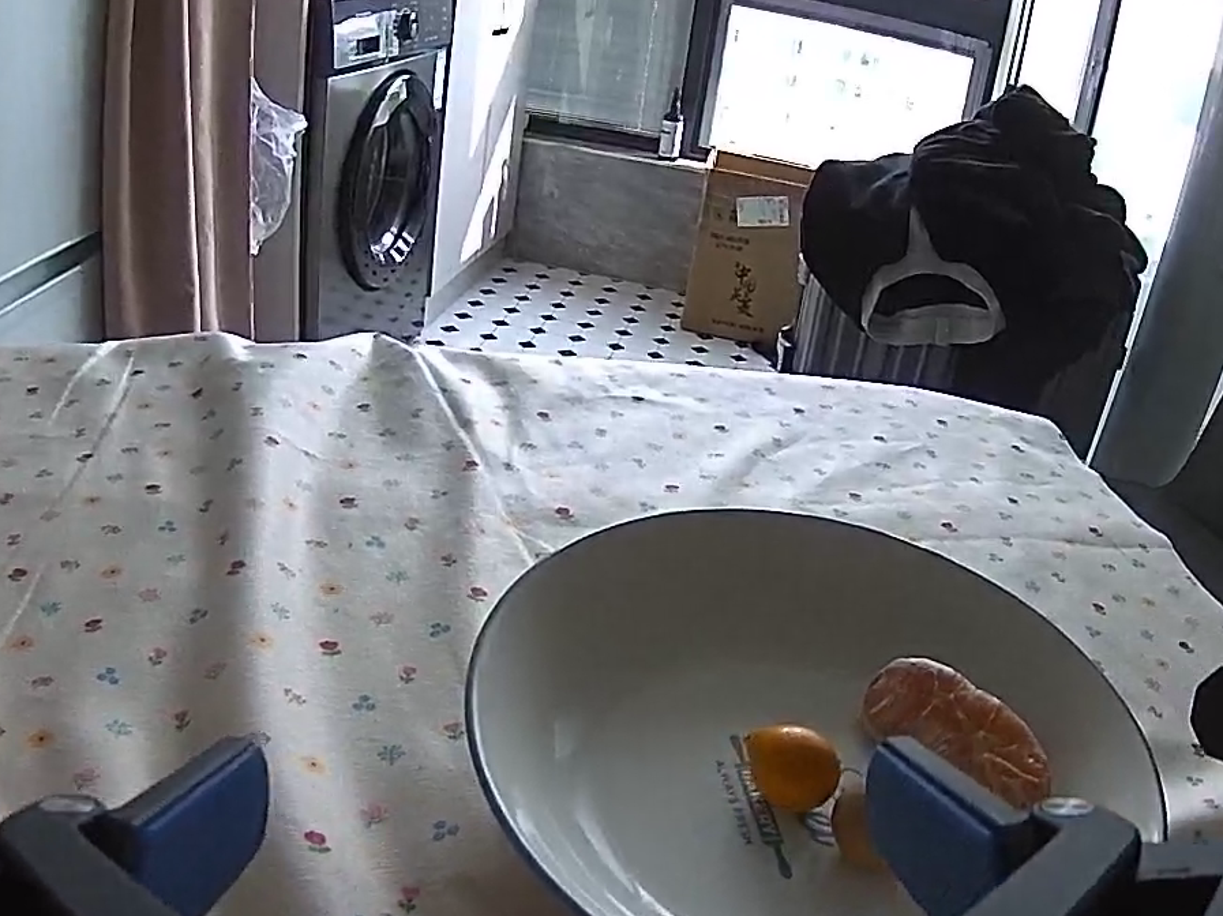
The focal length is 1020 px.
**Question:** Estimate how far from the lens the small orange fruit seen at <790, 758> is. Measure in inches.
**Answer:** 10.9 in

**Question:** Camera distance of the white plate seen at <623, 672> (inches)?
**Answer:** 12.4 in

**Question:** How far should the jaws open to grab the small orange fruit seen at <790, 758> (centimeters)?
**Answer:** 2.6 cm

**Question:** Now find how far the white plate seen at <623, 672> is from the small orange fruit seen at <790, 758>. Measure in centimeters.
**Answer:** 6.2 cm

